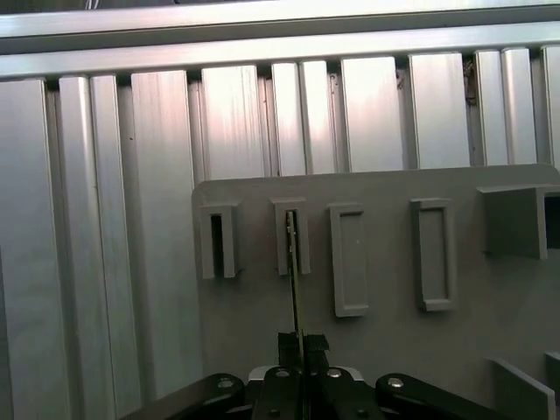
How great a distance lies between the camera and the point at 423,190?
0.623ft

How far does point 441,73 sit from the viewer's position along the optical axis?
199 millimetres

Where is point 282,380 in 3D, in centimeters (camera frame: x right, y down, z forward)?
(0.1, 5.2, 11.0)

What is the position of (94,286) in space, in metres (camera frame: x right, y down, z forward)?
(-0.104, 0.040, 0.193)

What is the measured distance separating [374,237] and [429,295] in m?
0.04

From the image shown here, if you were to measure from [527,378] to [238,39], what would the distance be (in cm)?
23.3

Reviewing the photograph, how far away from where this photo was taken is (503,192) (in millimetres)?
174

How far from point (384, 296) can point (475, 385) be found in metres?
0.07

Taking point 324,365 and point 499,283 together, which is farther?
point 499,283

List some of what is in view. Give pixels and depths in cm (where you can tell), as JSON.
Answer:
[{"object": "ram", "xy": [296, 280]}, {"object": "stick", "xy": [295, 297]}, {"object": "slot block", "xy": [281, 236], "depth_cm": 17.1}]

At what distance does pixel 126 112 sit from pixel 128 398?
16.2cm

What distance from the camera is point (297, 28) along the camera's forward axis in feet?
0.65

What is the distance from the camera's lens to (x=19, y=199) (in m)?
0.19

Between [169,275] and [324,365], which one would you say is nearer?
[324,365]

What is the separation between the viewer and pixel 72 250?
0.19 metres

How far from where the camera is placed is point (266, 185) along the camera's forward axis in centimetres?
18.8

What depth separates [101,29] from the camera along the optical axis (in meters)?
0.19
